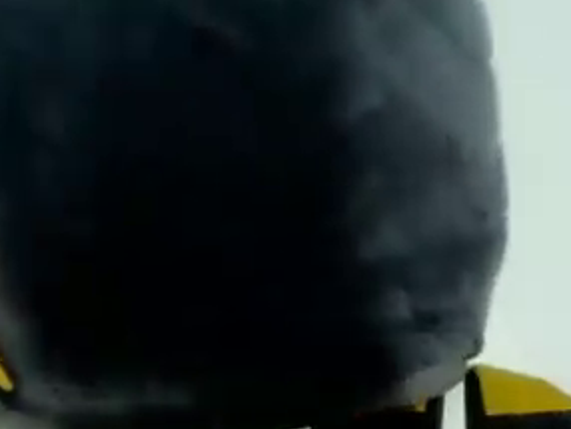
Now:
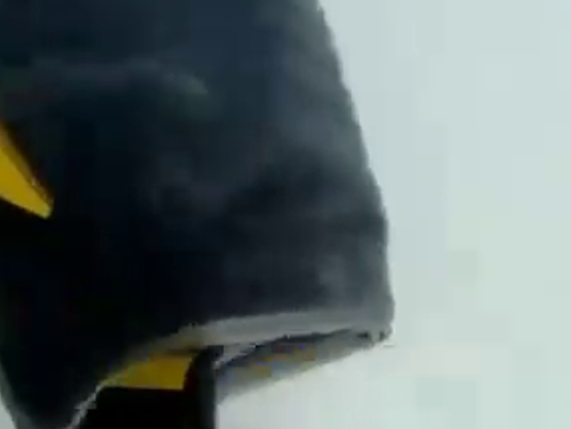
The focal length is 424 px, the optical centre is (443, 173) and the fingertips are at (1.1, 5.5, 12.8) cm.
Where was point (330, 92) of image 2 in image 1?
[458, 11]
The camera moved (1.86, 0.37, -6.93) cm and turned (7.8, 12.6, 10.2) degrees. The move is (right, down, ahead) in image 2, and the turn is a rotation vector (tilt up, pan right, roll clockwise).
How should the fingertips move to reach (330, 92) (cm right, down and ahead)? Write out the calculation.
In image 1: (458, 11)
Lens distortion: too large to triangulate
Depth ≈ 15.3 cm
Right of the camera = (x − centre x) × depth ÷ focal length = (330 − 443) × 15.3 ÷ 424 = -4.1 cm
Down from the camera = (y − centre y) × depth ÷ focal length = (92 − 173) × 15.3 ÷ 424 = -2.9 cm
From the fingertips = (right, down, depth) − fingertips = (-4.1, -2.9, 15.3) − (1.1, 5.5, 12.8) = (-5.2, -8.4, 2.5) cm
Would the fingertips close on that exact spot? no
